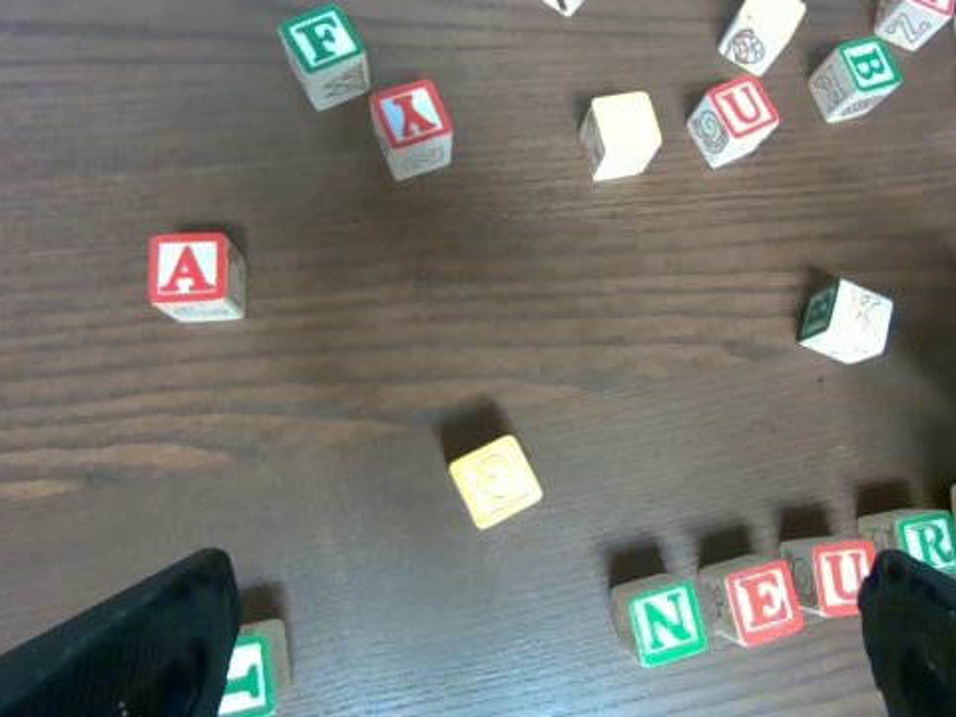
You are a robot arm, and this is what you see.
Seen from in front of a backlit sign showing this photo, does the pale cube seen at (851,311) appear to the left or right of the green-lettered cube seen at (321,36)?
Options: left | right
right
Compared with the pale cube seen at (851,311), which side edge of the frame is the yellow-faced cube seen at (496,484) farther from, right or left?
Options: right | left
right
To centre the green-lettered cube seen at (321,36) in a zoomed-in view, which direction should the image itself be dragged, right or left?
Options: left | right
right
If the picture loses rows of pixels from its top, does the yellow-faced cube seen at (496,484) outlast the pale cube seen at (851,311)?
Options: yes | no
yes
